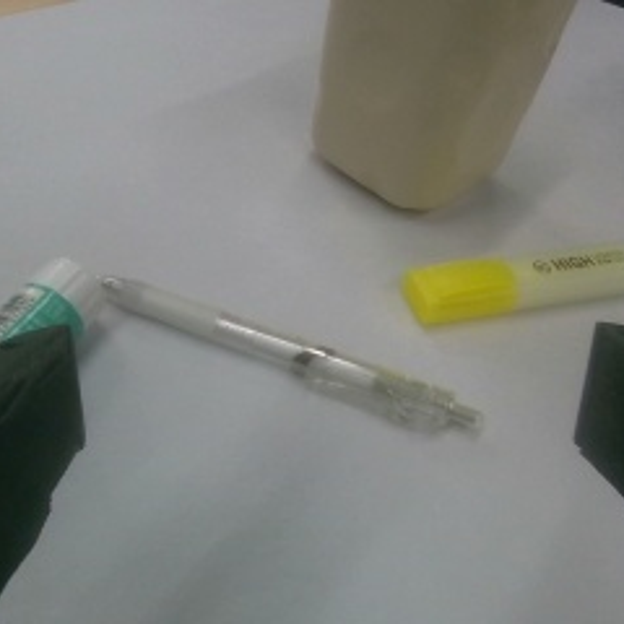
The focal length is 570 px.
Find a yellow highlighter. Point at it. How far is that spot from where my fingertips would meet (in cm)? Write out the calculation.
Where the fingertips would meet: pixel (324, 344), depth ≈ 11.2 cm
Yellow highlighter: pixel (484, 287), depth ≈ 21.9 cm
Ahead = object depth − fingertip depth = 21.9 − 11.2 = 10.7 cm
Right of the fingertips ≈ 7.3 cm
Down from the fingertips ≈ -1.6 cm
Straight-line distance = √(ahead² + right² + down²) = √(10.7² + 7.3² + (-1.6)²) = 13.1 cm
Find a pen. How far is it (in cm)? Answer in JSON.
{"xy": [412, 401], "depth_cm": 18.8}
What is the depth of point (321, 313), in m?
0.219
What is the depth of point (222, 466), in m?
0.172
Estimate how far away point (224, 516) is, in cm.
16.2
